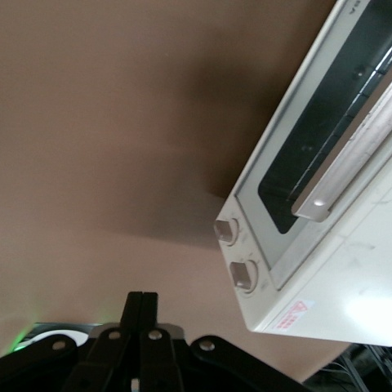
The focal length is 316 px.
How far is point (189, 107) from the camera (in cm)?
39.1
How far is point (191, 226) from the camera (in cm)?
51.1
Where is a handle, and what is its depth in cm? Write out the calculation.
Location: (358, 151)
Opposite edges: (348, 128), (375, 149)
Size in pixels = √((375 - 348)² + (149 - 128)²) = 34 px
Actual size ≈ 2.5 cm
Depth = focal length · actual size / size in pixels = 316 · 2.5 / 34 = 23.2 cm
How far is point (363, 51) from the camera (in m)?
0.31
